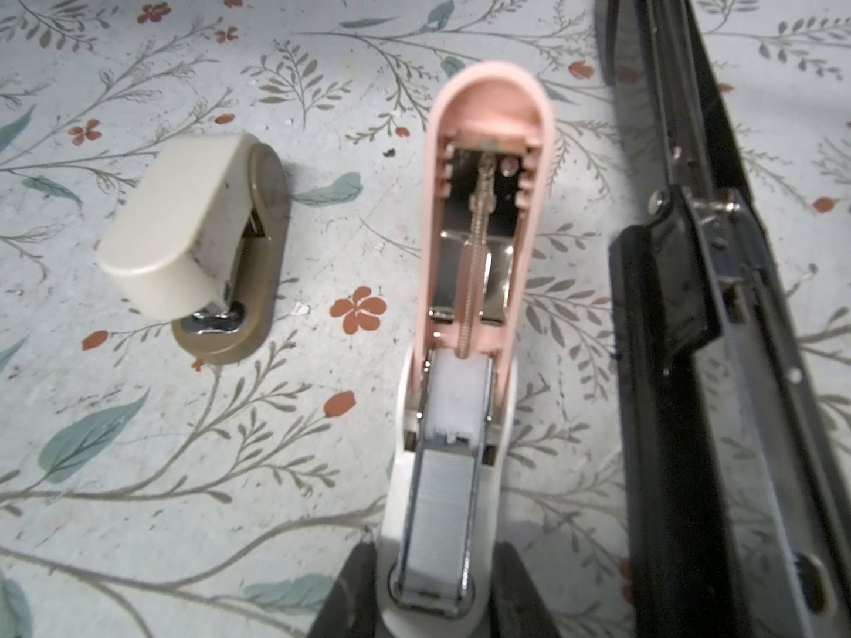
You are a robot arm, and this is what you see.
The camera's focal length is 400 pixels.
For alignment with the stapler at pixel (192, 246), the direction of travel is left.
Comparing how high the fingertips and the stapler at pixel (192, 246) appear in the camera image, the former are lower.
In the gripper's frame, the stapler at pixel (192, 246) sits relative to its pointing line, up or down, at 0.064 m up.
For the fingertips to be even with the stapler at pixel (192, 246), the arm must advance 0.031 m.
